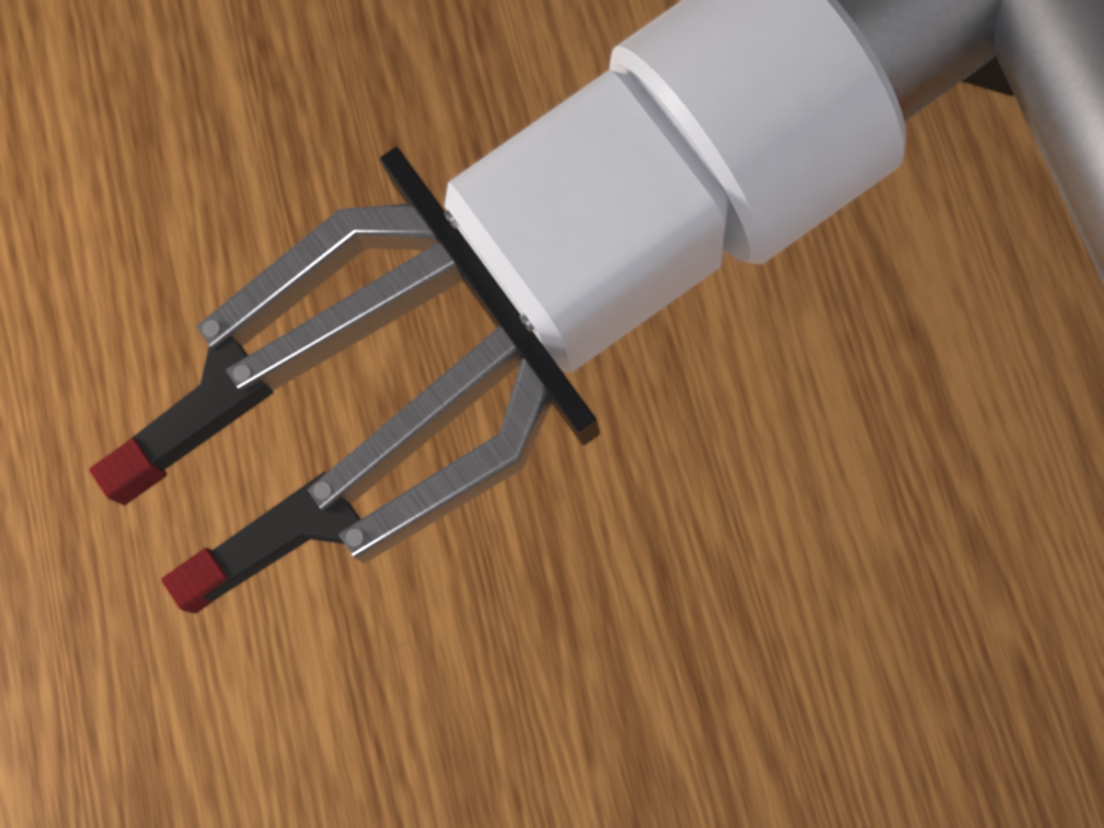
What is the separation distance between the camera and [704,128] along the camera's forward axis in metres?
0.432

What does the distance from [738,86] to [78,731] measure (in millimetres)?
389

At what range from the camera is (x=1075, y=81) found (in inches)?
16.80

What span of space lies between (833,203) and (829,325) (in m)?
0.273

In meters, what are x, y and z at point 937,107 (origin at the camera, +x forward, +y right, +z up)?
(0.757, 0.168, 0.134)

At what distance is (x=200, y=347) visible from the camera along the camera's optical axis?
72.3 cm

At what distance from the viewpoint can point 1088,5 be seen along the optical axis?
0.429 metres

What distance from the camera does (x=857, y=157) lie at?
446 mm

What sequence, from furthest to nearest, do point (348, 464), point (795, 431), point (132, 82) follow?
point (132, 82), point (795, 431), point (348, 464)

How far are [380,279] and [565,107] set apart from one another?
6.6 cm

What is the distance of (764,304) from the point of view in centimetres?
72.8

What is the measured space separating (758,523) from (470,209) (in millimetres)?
294

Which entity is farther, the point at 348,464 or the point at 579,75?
the point at 579,75

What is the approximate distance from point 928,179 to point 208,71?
31.7 cm

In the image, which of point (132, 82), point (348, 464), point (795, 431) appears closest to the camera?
point (348, 464)

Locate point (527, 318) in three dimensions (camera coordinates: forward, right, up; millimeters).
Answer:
(438, -6, 24)

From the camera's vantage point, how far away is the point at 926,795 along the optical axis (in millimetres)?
663

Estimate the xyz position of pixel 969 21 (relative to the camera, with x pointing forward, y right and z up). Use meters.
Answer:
(0.450, 0.108, 0.102)

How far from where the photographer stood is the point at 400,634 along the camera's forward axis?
26.92 inches

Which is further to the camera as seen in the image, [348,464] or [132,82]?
[132,82]

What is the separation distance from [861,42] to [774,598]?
0.302 m

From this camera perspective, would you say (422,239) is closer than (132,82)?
Yes

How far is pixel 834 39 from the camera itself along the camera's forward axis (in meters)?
0.434
